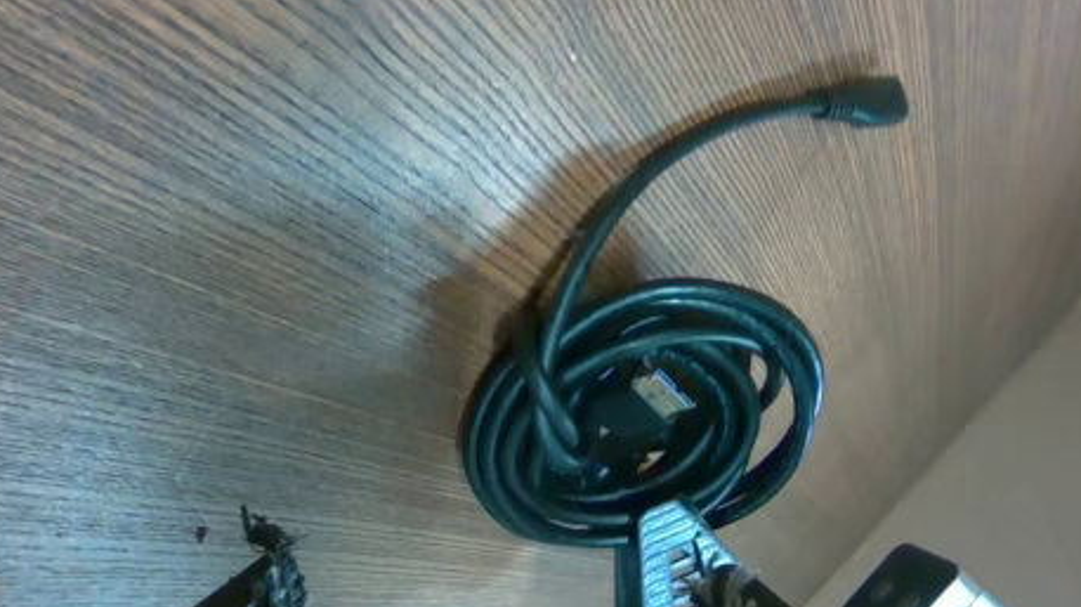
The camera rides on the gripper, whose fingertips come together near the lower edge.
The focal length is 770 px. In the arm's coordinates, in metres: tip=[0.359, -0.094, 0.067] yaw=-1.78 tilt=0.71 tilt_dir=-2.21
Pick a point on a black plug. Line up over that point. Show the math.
Black plug: at (867, 100)
Where the gripper would land: (239, 268)
Gap right in the picture ≈ 0.205 m
Gap up in the picture ≈ -0.022 m (measured parallel to the ground, though from here the point appears above the landing spot)
Picture right, in the arm's axes = (cos(yaw), sin(yaw)) = (cos(-1.78), sin(-1.78)) = (-0.208, -0.978)
Picture up, in the arm's axes = (-sin(yaw), cos(yaw)) = (0.978, -0.208)
Move = gap right · picture right + gap up · picture up = 0.205 · (-0.208, -0.978) + (-0.022) · (0.978, -0.208) = (-0.064, -0.196) m
Target = tip + move = (0.359, -0.094) + (-0.064, -0.196) = (0.295, -0.290) m
Length of the move = √((-0.064)² + (-0.196)²) = 0.206 m
Lined up before moving (within 0.02 m)? 0.206 ≥ 0.02, so no
